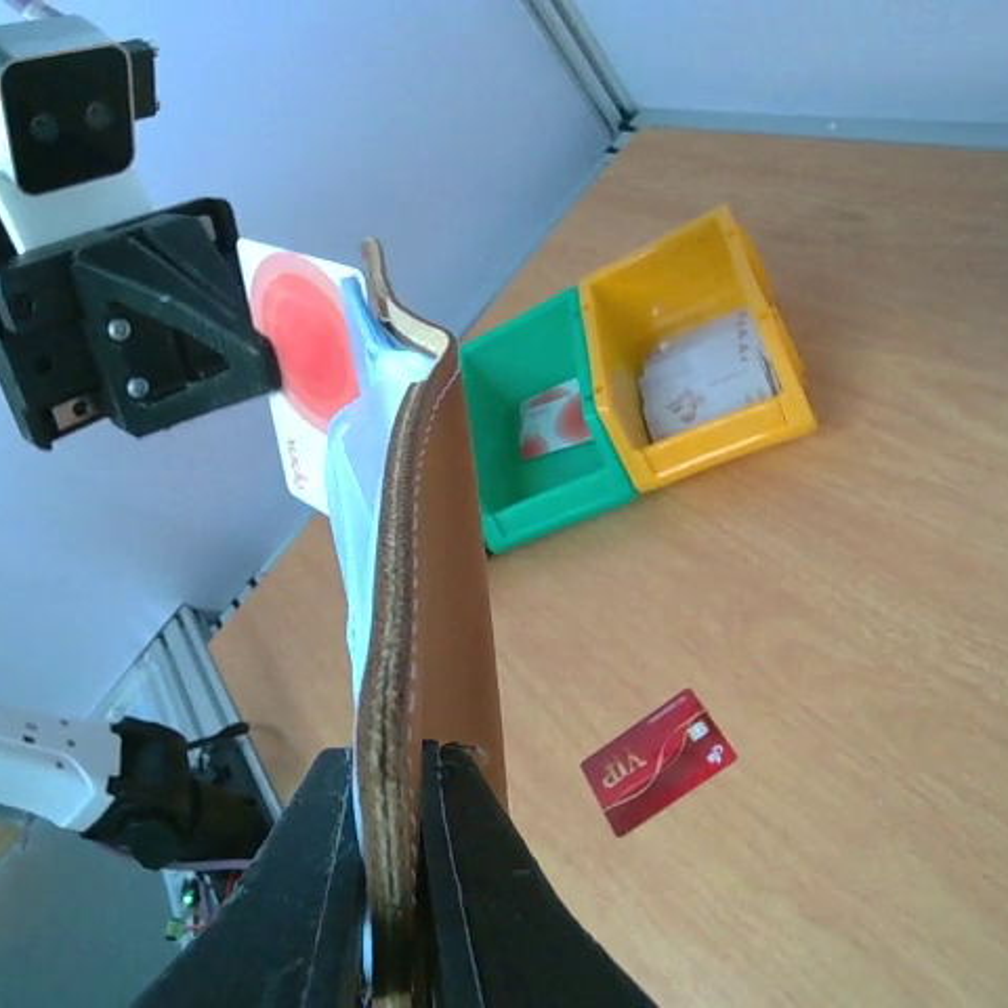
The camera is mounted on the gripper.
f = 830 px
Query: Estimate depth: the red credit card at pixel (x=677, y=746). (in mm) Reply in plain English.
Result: From the viewpoint of this photo, the red credit card at pixel (x=677, y=746) is 487 mm away.
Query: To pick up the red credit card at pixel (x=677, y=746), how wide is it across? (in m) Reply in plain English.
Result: A gripper closing on the red credit card at pixel (x=677, y=746) needs an opening of about 0.048 m.
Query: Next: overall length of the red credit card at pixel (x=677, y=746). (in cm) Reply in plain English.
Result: The longest visible dimension of the red credit card at pixel (x=677, y=746) is 8.4 cm.
